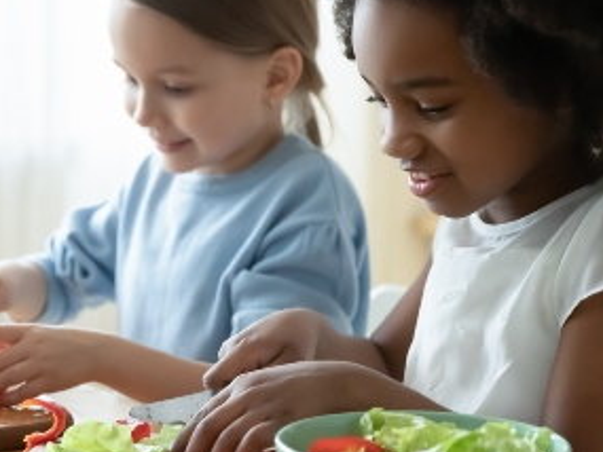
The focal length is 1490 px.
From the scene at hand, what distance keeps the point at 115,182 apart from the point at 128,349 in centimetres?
150

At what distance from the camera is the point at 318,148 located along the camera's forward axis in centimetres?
193

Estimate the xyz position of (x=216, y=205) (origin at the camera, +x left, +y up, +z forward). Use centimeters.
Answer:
(11, 3, 189)

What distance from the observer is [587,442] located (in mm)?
1012

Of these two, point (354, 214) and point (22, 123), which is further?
point (22, 123)

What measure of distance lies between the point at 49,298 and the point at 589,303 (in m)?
1.05

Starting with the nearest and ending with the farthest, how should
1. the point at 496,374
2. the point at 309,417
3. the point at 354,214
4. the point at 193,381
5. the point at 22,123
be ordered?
1. the point at 309,417
2. the point at 496,374
3. the point at 193,381
4. the point at 354,214
5. the point at 22,123

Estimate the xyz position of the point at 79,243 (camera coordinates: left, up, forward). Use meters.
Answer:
(0.30, -0.02, 2.06)

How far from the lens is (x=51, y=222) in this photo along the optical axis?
2.82 metres

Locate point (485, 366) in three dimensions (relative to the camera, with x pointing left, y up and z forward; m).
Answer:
(-0.15, -0.12, 1.22)

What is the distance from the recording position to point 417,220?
3367 millimetres

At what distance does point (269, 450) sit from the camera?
1033 mm

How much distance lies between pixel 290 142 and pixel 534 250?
2.34 ft

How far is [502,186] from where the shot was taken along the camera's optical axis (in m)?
1.18

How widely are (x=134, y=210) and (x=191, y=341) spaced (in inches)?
11.1

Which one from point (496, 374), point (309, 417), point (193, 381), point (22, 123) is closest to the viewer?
point (309, 417)

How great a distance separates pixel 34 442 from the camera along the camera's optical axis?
1.13 meters

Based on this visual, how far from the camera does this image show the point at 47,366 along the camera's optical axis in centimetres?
129

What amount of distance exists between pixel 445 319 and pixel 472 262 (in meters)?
0.05

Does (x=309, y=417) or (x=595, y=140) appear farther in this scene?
(x=595, y=140)

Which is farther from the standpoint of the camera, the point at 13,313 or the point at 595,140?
the point at 13,313

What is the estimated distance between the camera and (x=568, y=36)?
110cm

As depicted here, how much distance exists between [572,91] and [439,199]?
0.14 metres
